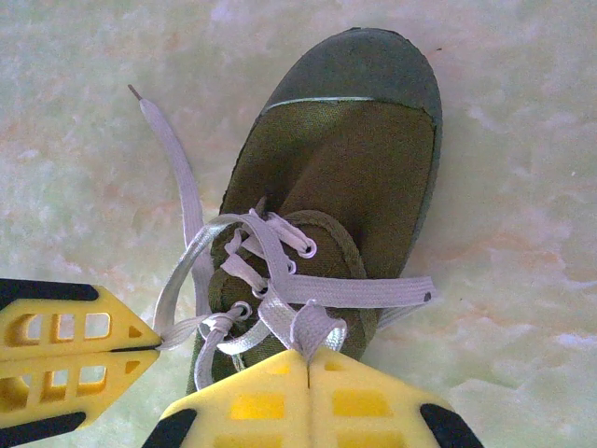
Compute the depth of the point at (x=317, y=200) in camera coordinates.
Roughly 6.0 inches

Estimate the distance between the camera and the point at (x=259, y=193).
Roughly 7.1 inches

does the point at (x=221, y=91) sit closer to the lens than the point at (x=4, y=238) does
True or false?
True

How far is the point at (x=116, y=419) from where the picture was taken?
Roughly 9.8 inches

